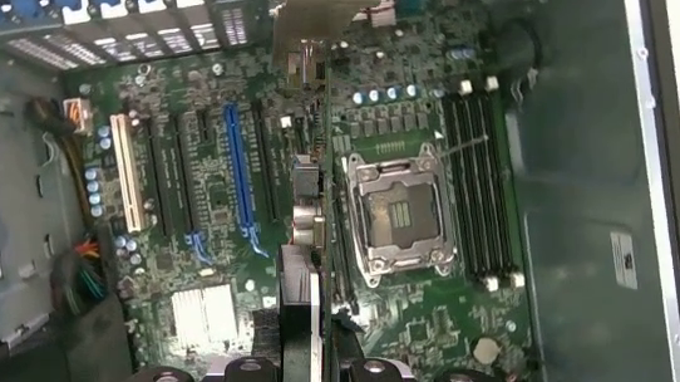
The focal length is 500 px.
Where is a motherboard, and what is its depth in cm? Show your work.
Location: (201, 140)
Endpoints: (116, 255), (508, 176)
Span in the image = sqrt((508 - 116)^2 + (255 - 176)^2) = 400 px
True span ≈ 30.3 cm
Depth = focal length * true span / span in the image = 500 * 30.3 / 400 = 37.9 cm
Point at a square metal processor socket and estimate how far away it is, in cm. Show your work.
Location: (402, 231)
Endpoints: (391, 161), (407, 270)
Span in the image = sqrt((407 - 391)^2 + (270 - 161)^2) = 110 px
True span ≈ 8.4 cm
Depth = focal length * true span / span in the image = 500 * 8.4 / 110 = 38.2 cm
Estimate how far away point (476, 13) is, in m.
0.377
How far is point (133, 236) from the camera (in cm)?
37.0
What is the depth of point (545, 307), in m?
0.360
